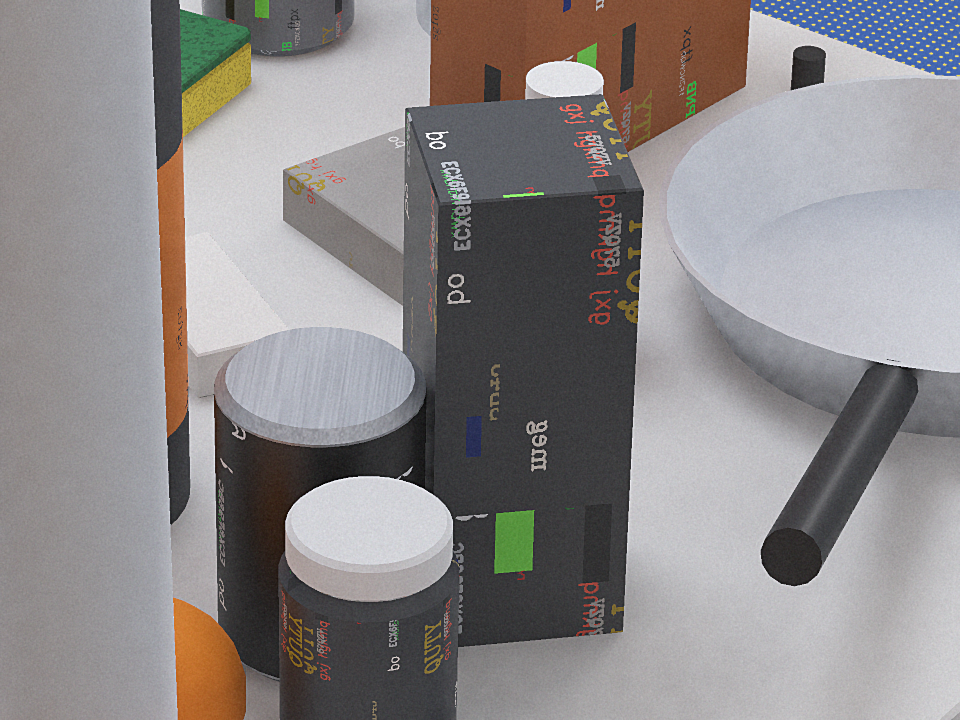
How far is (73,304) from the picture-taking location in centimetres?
102.8

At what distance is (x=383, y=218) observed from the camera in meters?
1.67

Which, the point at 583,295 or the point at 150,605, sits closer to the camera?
the point at 150,605

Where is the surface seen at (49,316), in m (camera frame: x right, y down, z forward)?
(-0.109, -0.011, 1.029)

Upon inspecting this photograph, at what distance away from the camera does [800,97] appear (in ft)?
5.68

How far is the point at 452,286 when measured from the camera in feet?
4.54

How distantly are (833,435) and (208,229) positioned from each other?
34.4 cm

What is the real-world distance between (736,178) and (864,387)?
203mm

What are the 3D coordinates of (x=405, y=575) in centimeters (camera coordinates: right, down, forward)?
(-2.4, 7.0, 132.7)

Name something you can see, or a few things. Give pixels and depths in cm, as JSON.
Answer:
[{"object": "cap", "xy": [807, 66], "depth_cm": 181.2}, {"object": "jar", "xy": [368, 604], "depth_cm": 133.2}]

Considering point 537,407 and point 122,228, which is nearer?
point 122,228

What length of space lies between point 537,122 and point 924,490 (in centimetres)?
24.7

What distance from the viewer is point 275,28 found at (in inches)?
72.11

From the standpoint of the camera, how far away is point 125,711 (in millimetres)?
1101

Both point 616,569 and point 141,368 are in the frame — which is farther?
point 616,569

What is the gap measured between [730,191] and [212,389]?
248 mm

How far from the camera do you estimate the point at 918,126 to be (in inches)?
68.74

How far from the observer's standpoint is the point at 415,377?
141.5cm
